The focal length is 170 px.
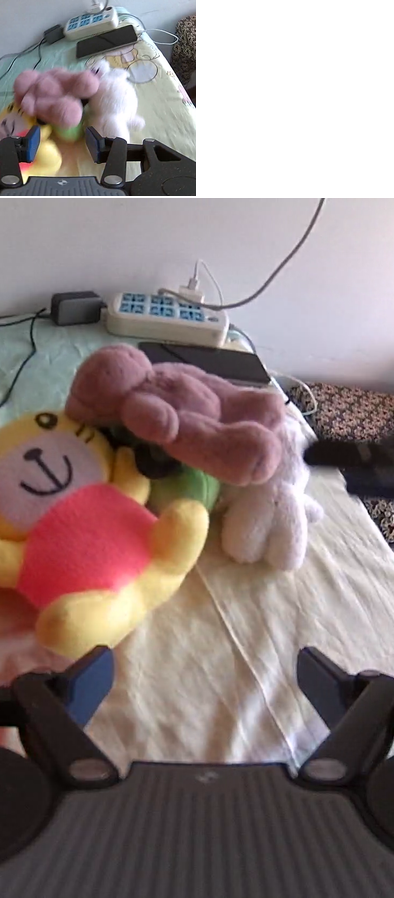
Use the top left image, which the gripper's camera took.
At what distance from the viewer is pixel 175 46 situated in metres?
0.67

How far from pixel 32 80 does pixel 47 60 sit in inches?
10.04

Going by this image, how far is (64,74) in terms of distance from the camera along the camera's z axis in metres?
0.26

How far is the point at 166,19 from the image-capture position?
0.63 metres

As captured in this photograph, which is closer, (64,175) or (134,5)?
(64,175)

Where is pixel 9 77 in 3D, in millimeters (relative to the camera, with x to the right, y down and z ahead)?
(-297, -69, 536)

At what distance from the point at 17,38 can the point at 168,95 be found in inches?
21.67

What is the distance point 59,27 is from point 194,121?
19.09 inches

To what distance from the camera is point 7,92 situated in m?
0.48

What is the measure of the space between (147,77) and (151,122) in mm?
98

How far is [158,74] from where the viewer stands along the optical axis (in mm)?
330

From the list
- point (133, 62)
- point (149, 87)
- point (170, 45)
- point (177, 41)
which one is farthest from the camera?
point (170, 45)

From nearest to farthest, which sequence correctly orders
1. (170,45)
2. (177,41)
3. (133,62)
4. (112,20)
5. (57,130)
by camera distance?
(57,130)
(133,62)
(112,20)
(177,41)
(170,45)

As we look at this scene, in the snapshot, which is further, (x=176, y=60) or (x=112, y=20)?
(x=176, y=60)

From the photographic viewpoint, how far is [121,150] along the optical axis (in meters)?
0.09

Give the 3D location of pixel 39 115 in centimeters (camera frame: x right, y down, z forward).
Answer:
(-8.6, 2.6, 24.8)

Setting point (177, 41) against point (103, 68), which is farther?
point (177, 41)

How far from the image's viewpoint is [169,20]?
0.63 metres

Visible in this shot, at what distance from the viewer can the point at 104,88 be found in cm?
25.8

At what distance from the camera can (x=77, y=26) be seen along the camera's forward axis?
49.4cm

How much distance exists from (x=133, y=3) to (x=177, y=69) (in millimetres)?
374

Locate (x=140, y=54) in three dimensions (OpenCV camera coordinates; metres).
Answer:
(0.098, -0.095, 0.379)

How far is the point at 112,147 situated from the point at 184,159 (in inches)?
1.48
